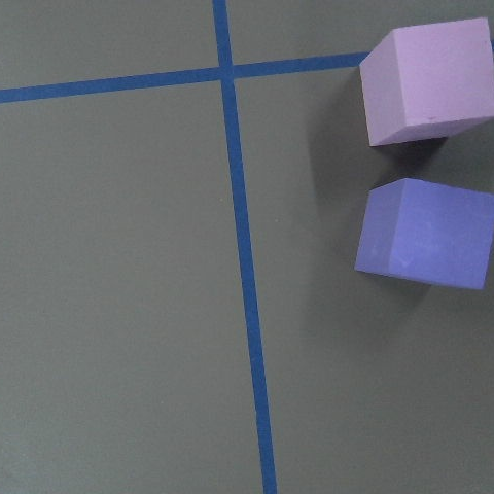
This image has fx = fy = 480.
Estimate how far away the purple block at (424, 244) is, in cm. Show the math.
Actual size ≈ 6.2 cm
Edge pixels: (418, 280), (436, 183)
Size in pixels = √((436 − 418)² + (280 − 183)²) = 99 px
Distance from the camera = focal length × actual size ÷ size in pixels = 480 × 6.2 ÷ 99 = 30.1 cm
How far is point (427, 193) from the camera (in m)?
0.297
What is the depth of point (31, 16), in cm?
36.0
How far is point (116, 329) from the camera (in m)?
0.361
